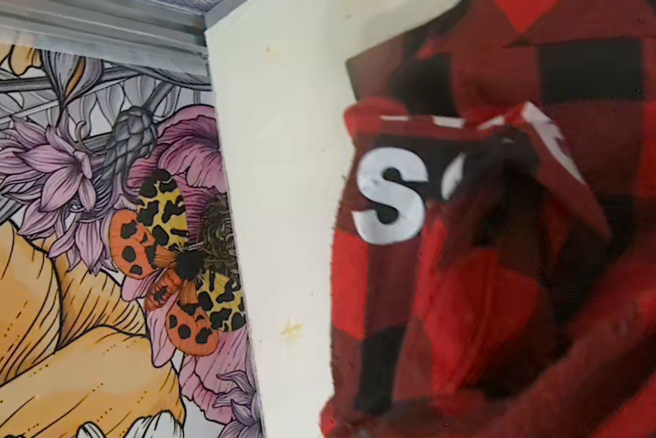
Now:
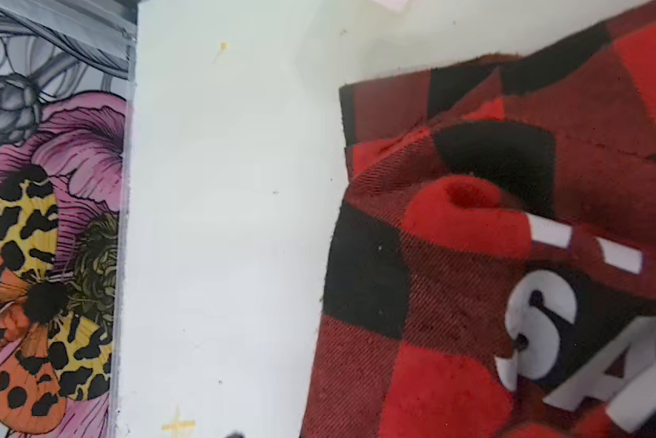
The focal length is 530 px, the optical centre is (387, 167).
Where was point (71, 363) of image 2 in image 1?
[215, 306]
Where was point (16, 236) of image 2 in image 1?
[160, 221]
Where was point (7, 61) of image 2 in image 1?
[126, 99]
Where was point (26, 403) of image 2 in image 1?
[191, 335]
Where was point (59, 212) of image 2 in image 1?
[184, 200]
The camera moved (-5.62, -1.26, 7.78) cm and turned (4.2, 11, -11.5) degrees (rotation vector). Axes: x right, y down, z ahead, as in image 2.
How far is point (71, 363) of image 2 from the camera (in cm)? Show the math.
Same point in image 1: (215, 306)
Lens distortion: small, but non-square pixels can throw off triangulation
Depth ~ 34.9 cm
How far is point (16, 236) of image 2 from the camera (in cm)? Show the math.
Same point in image 1: (160, 221)
Lens distortion: small
Without the rotation = (160, 221) rotated by (-4.2, -11, 11.5) degrees = (14, 206)
Parallax in y = 206 - 236 = -30 px
Pixels from centre = 206 - 167 = 39 px
Depth = (focal length * move down - pixels from centre * move ahead) / parallax = (530 * (-1.26) - 39 * 7.78) / (-30) = (-667.8 - 303.42) / (-30) = -971.22 / (-30) = 32.4 cm
